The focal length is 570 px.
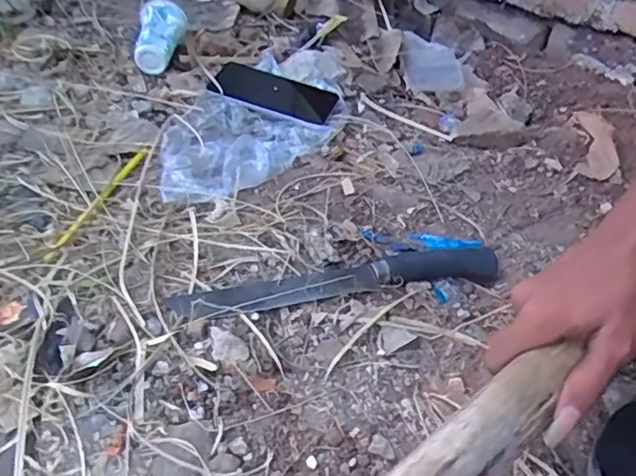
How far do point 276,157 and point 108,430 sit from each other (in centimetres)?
35.4

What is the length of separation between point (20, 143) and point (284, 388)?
16.55 inches

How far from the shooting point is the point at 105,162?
611mm

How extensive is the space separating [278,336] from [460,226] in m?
0.238

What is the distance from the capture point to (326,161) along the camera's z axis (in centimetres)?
66.2

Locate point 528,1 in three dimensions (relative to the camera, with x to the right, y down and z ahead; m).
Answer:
(0.390, -0.439, 1.052)

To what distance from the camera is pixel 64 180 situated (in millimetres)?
580

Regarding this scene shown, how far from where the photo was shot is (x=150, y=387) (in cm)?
41.9

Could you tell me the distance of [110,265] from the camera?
1.628ft

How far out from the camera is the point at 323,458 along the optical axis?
39.1cm

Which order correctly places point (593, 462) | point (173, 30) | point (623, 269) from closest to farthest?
point (623, 269), point (593, 462), point (173, 30)

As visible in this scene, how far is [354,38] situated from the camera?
91.9 cm

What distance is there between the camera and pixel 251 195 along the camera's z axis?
59.7cm

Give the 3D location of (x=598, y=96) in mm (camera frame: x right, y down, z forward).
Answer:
(399, -201, 807)

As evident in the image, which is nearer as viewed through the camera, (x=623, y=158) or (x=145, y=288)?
(x=145, y=288)

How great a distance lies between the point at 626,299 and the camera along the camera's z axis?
330 mm

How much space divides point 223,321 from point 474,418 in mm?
224

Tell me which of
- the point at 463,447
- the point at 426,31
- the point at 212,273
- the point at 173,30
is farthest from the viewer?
the point at 426,31

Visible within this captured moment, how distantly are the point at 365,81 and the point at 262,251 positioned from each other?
1.274ft

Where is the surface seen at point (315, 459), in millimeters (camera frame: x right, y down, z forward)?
(-1, 151, 390)

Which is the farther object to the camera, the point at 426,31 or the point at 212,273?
the point at 426,31

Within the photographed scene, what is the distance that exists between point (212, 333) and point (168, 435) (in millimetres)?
86

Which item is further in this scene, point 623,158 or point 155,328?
point 623,158
